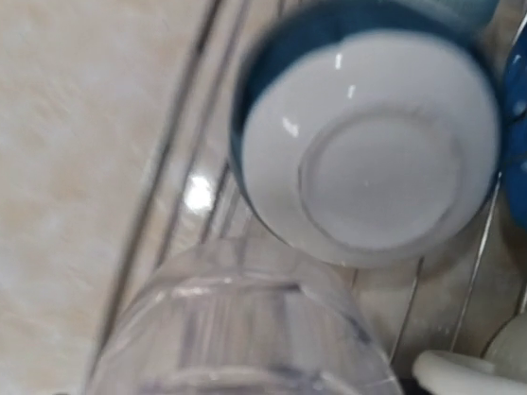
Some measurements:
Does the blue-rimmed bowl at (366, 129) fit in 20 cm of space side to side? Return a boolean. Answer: true
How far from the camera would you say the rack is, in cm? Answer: 24.7 cm
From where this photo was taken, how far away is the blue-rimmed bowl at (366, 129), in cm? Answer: 15.0 cm
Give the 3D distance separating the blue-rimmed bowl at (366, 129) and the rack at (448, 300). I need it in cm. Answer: 15.0 cm
